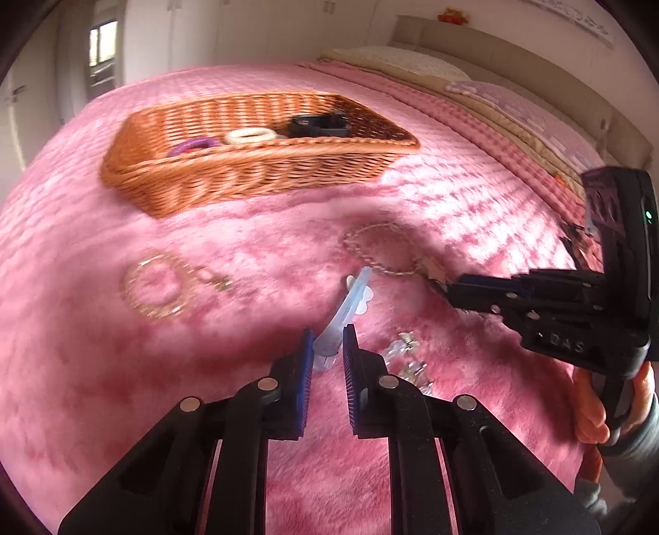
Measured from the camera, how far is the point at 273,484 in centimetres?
8.2

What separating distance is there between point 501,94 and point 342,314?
104.4 centimetres

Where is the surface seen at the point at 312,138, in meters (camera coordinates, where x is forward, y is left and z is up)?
(0.167, 0.012, 0.098)

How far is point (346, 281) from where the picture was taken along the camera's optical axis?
16.7cm

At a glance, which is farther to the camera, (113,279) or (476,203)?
(476,203)

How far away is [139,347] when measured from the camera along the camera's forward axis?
0.107 metres

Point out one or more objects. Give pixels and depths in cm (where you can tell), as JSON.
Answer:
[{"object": "purple coil hair tie", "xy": [194, 145]}, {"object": "pale blue hair clip", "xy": [350, 305], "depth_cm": 15.1}, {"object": "cream coil hair tie", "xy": [251, 135]}]

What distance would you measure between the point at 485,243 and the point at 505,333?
11.1cm

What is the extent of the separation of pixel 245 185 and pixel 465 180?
1.086 ft

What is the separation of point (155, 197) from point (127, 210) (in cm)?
5.8

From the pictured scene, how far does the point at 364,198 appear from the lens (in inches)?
9.29

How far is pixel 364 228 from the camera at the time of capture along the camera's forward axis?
205mm

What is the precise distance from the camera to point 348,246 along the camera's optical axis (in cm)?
18.8

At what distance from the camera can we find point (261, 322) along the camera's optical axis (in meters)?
0.136

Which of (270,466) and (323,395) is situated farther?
(323,395)

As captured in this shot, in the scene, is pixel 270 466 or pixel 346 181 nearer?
pixel 270 466

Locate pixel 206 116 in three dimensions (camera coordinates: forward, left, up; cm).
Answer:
(24.1, 15.0, 19.1)

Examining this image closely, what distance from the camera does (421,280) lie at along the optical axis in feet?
0.595
